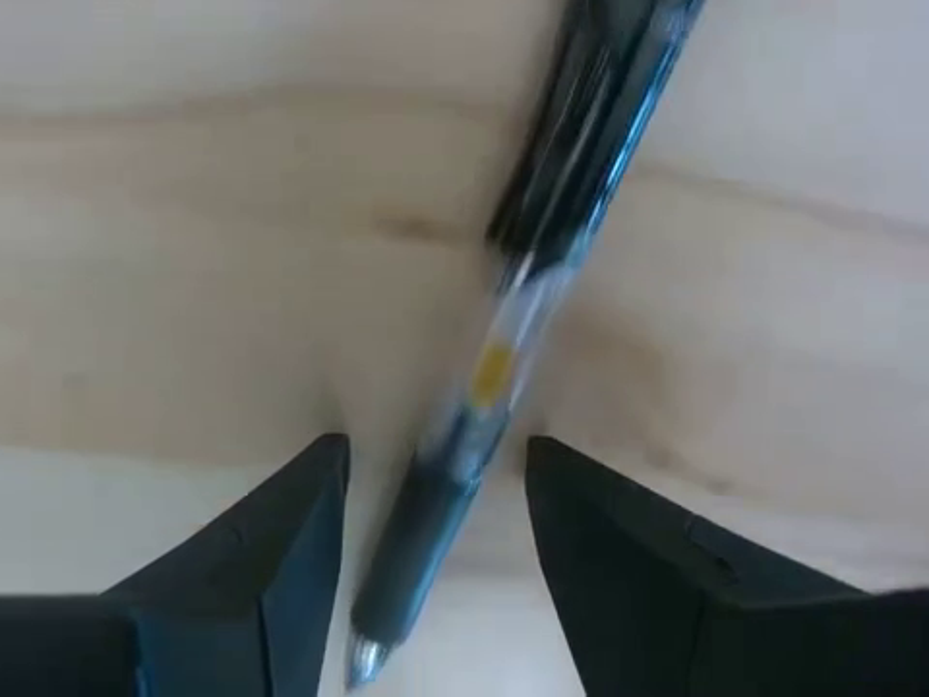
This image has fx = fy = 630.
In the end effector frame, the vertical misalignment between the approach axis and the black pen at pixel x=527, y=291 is 3.3 centimeters up.
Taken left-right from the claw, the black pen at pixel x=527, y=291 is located 1.1 centimeters to the right.
